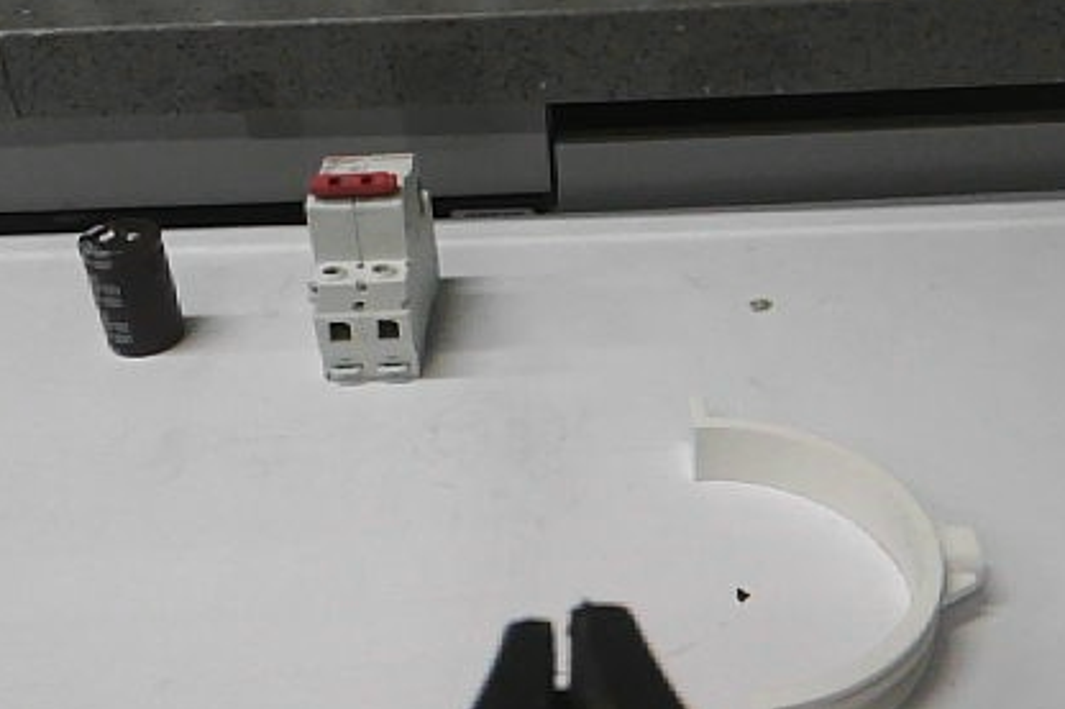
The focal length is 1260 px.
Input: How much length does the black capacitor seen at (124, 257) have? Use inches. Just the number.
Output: 2.0
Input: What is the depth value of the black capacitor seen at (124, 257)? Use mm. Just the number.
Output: 468
